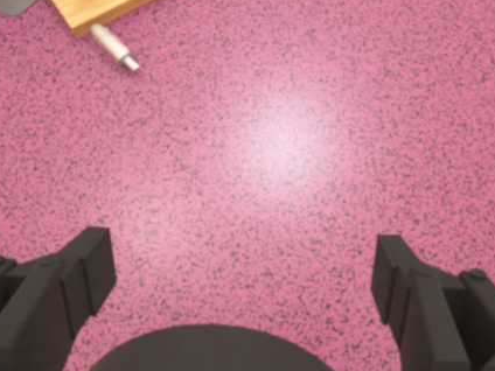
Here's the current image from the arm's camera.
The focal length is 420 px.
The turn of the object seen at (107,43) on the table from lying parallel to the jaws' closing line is 44°.
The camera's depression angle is 69°.
